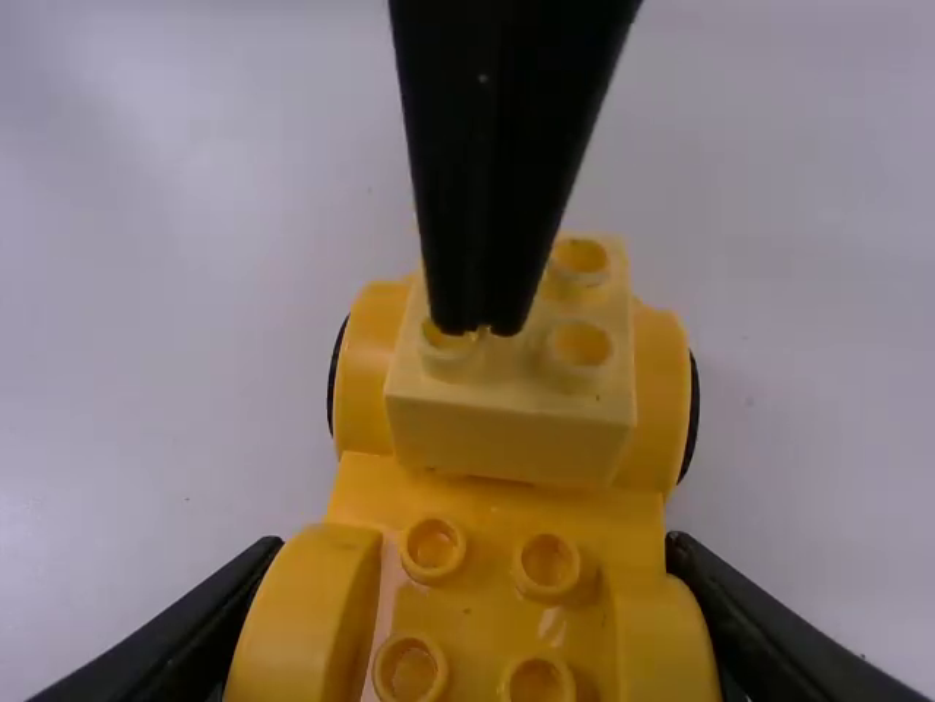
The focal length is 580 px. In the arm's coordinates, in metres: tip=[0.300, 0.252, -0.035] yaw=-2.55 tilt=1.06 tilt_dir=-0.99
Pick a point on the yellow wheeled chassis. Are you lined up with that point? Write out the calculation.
Yellow wheeled chassis: pixel (490, 505)
Where the gripper would land, going straight down: (473, 568)
Gap right in the picture ~ 0.003 m
Gap up in the picture ~ 0.006 m
Picture right, in the arm's axes = (cos(yaw), sin(yaw)) = (cos(-2.55), sin(-2.55)) = (-0.830, -0.558)
Picture up, in the arm's axes = (-sin(yaw), cos(yaw)) = (0.558, -0.830)
Move = gap right * picture right + gap up * picture up = 0.003 * (-0.830, -0.558) + 0.006 * (0.558, -0.830) = (0.001, -0.007) m
Target = tip + move = (0.300, 0.252) + (0.001, -0.007) = (0.301, 0.245) m
Distance to move = sqrt(0.001**2 + (-0.007)**2) = 0.007 m
Lined up (within 0.02 m)? 0.007 < 0.02, so yes
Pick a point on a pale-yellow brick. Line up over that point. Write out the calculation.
Pale-yellow brick: pixel (512, 436)
Where the gripper would land, going straight down: (473, 568)
Gap right in the picture ~ 0.005 m
Gap up in the picture ~ 0.009 m
Picture right, in the arm's axes = (cos(yaw), sin(yaw)) = (cos(-2.55), sin(-2.55)) = (-0.830, -0.558)
Picture up, in the arm's axes = (-sin(yaw), cos(yaw)) = (0.558, -0.830)
Move = gap right * picture right + gap up * picture up = 0.005 * (-0.830, -0.558) + 0.009 * (0.558, -0.830) = (0.001, -0.010) m
Target = tip + move = (0.300, 0.252) + (0.001, -0.010) = (0.301, 0.242) m
Distance to move = sqrt(0.001**2 + (-0.010)**2) = 0.010 m
Lined up before the move (within 0.02 m)? 0.010 < 0.02, so yes
